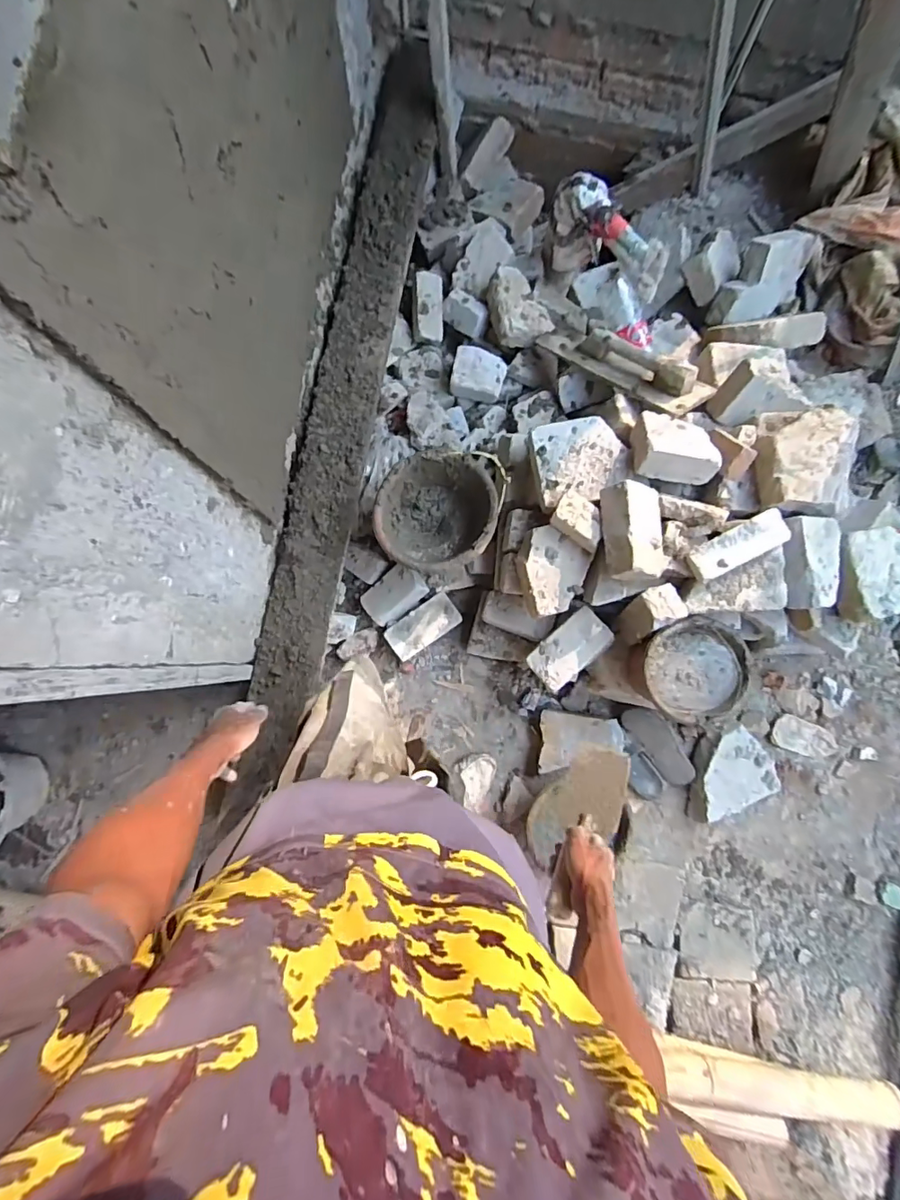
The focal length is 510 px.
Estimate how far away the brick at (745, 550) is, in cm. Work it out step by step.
Opposite edges: (689, 568), (784, 521)
True size ≈ 22.3 cm
Size in the image = √((784 - 689)² + (568 - 521)²) = 106 px
Distance from the camera = focal length · true size / size in the image = 510 · 22.3 / 106 = 107.3 cm
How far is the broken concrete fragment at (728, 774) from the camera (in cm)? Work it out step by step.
Opposite edges: (734, 727), (733, 816)
True size ≈ 24.4 cm
Size in the image = √((734 - 733)² + (816 - 727)²) = 89 px
Distance from the camera = focal length · true size / size in the image = 510 · 24.4 / 89 = 139.8 cm
